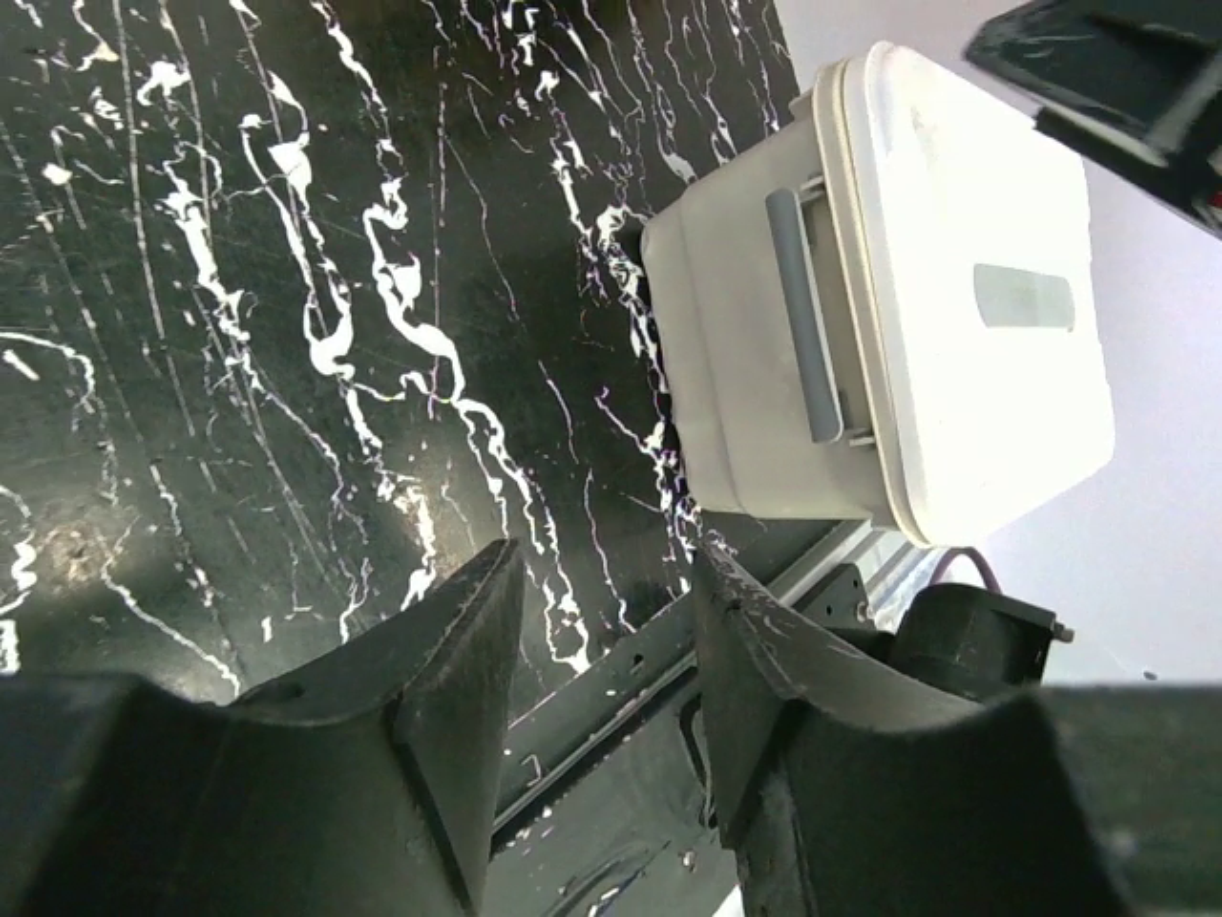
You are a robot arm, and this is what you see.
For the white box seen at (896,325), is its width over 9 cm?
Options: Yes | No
Yes
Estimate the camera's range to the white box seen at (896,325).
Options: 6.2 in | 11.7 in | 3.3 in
11.7 in
